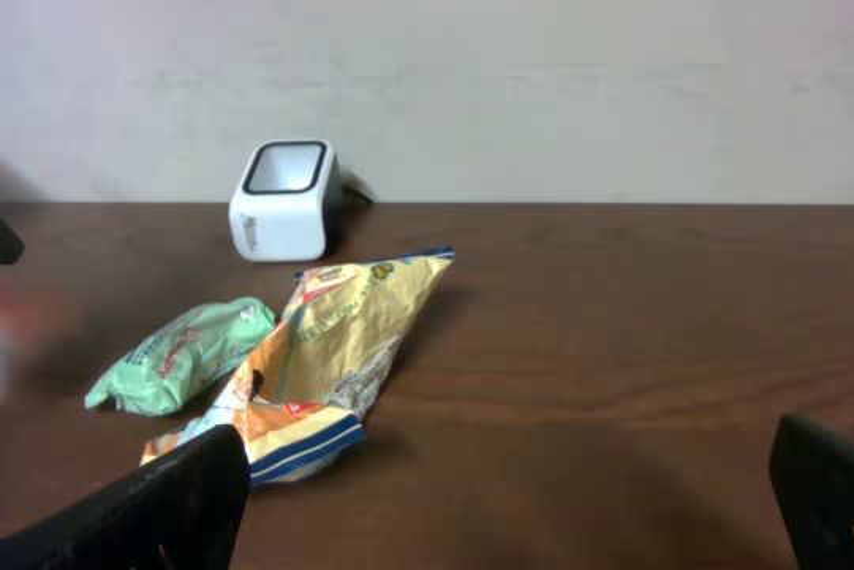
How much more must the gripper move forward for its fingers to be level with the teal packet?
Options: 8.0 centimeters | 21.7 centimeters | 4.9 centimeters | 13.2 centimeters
21.7 centimeters
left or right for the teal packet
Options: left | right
left
